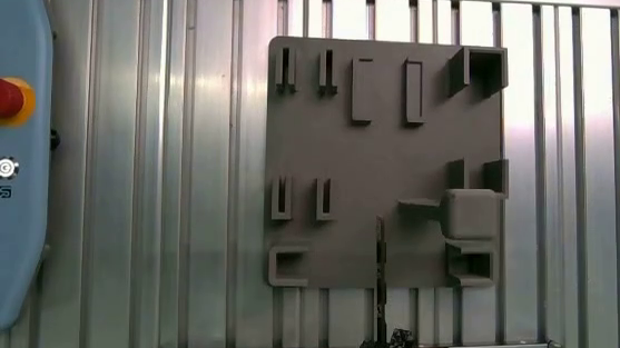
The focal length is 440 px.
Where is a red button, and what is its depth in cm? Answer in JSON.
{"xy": [11, 93], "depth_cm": 31.1}
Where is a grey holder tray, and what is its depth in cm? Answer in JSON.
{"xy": [384, 129], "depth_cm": 38.6}
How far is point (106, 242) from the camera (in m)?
0.365
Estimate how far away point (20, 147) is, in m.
0.323
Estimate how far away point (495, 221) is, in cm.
25.2
